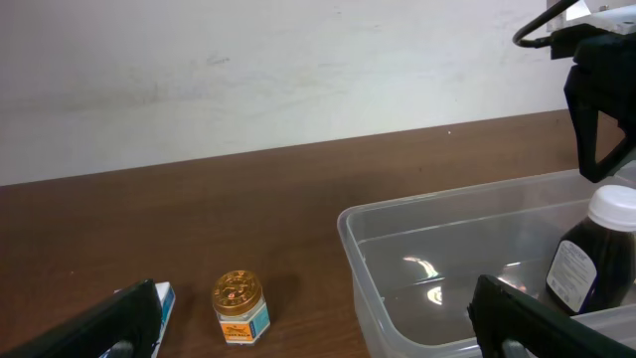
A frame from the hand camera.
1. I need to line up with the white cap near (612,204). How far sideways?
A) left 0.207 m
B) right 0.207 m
B
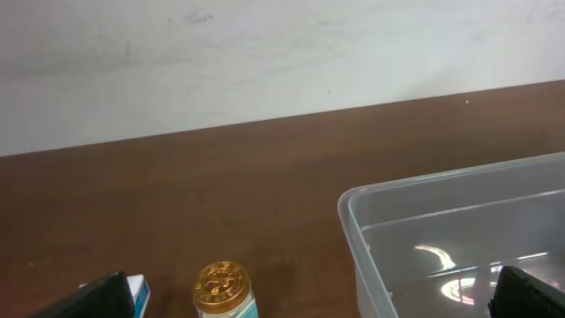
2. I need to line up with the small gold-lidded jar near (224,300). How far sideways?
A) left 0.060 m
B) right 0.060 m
A
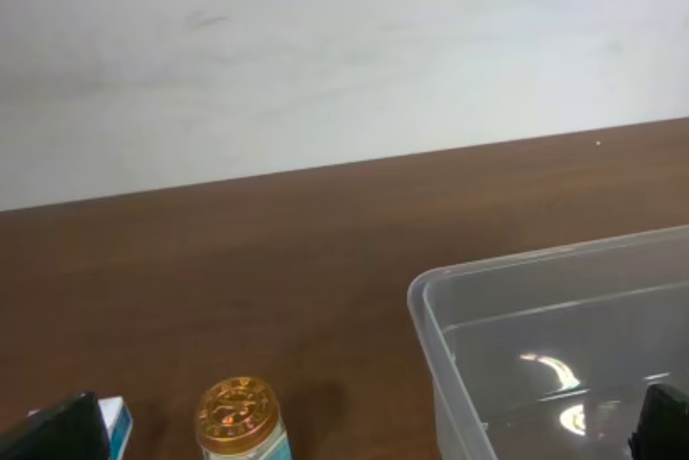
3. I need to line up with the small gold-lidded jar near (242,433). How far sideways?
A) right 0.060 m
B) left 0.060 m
B
